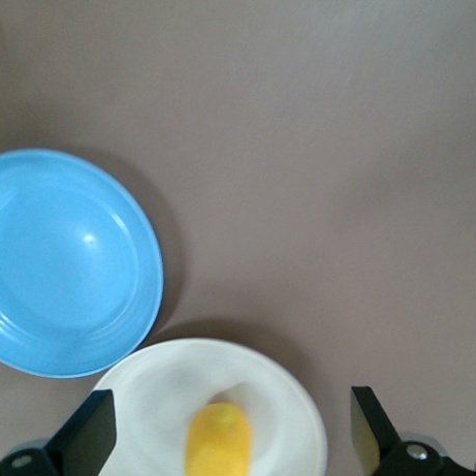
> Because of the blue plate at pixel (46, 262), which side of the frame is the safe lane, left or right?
Right
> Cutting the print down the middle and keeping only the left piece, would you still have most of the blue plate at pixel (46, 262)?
Yes
